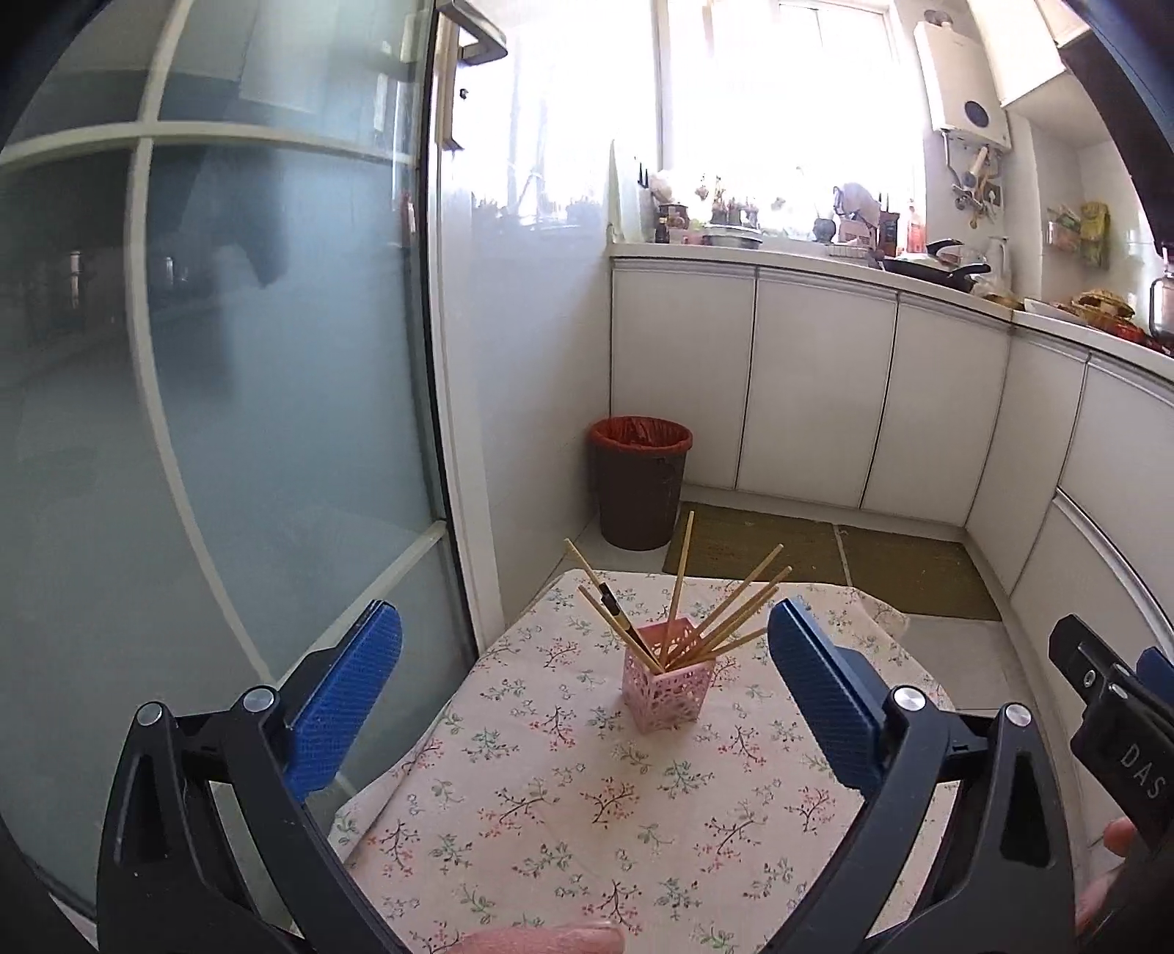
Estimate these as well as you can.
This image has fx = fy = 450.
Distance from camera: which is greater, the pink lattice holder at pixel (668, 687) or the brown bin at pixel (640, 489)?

brown bin

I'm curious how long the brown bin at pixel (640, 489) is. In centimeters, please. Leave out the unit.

37.2

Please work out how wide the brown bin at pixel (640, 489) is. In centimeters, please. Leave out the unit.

24.0

